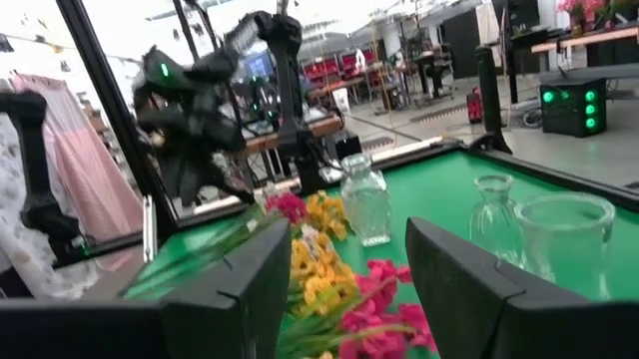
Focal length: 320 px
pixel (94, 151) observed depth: 130.1 in
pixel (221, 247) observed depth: 24.2 in
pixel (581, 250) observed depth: 6.9 in
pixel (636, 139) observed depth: 104.2 in
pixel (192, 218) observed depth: 31.8 in
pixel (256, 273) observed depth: 2.6 in
